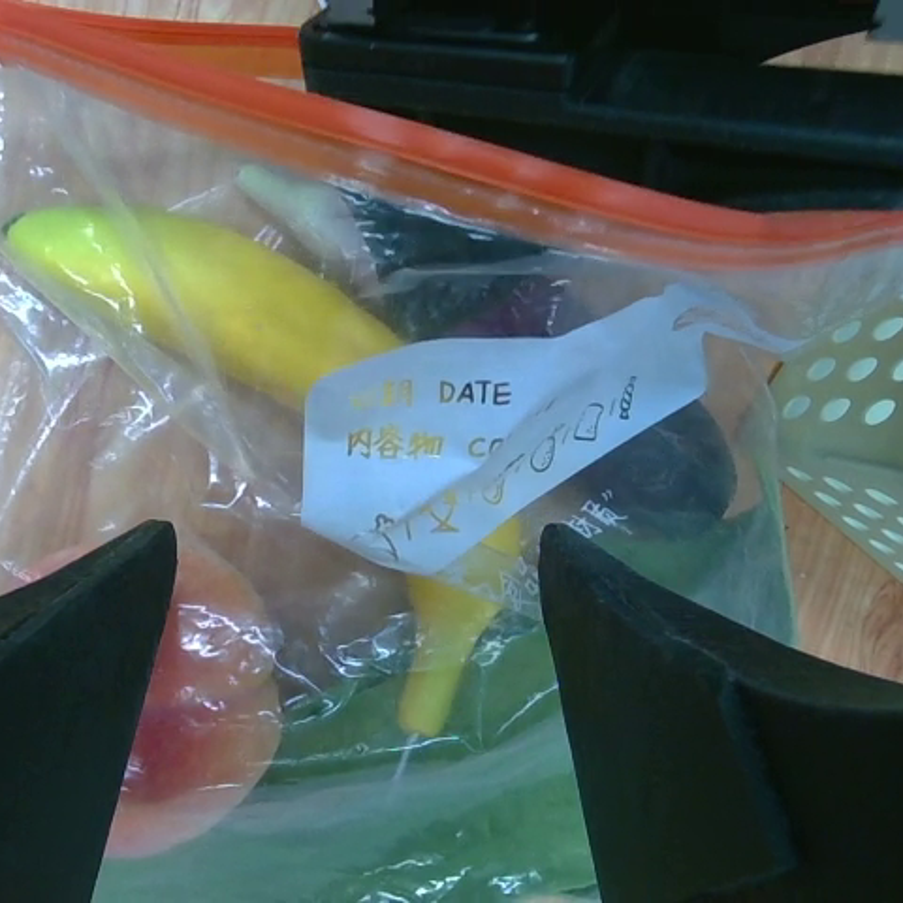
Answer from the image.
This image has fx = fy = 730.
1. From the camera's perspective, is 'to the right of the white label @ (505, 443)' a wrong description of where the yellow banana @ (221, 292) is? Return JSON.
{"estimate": "yes"}
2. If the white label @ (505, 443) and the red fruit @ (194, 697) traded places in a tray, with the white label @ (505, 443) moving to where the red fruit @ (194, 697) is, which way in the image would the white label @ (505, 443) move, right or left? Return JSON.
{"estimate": "left"}
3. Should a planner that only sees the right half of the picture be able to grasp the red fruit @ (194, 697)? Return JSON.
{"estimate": "no"}
